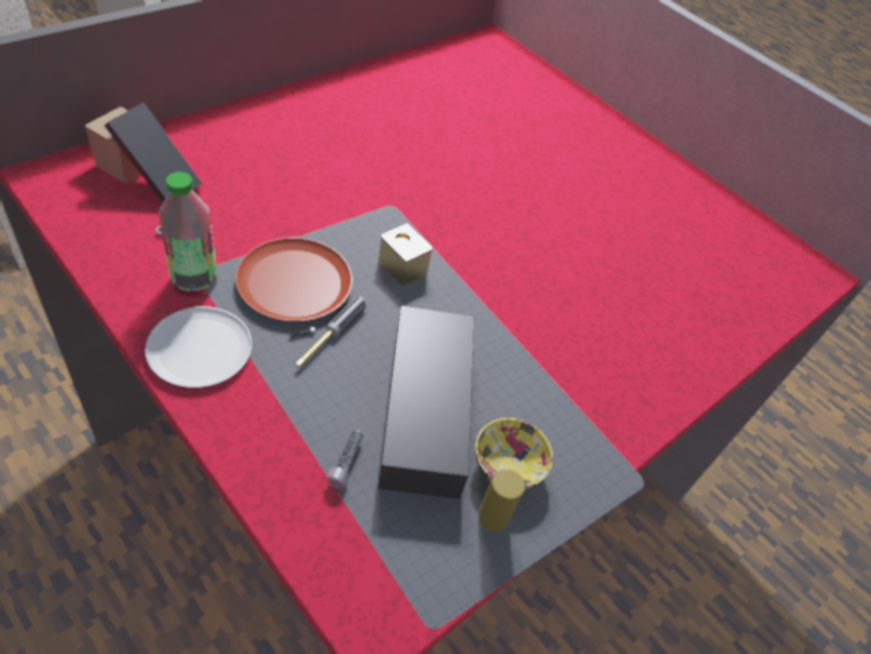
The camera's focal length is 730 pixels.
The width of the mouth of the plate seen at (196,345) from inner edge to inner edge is 132 millimeters.
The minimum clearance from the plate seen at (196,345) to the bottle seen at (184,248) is 29 millimeters.
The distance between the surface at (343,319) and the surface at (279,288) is 117 millimeters.
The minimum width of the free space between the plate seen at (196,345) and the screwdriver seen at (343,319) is 63 millimeters.
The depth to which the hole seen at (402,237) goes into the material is 9 millimeters.
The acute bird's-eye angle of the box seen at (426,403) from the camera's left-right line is 87 deg.
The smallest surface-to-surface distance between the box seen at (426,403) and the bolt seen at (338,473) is 26 millimeters.
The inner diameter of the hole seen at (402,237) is 25 millimeters.
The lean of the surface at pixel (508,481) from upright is 90 deg.
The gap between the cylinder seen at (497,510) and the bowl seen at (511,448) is 6 millimeters.
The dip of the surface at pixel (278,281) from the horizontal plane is 0 deg.
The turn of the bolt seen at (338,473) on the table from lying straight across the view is 72 deg.
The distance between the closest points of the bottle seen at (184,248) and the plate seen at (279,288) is 27 millimeters.
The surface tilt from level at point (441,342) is 0 deg.
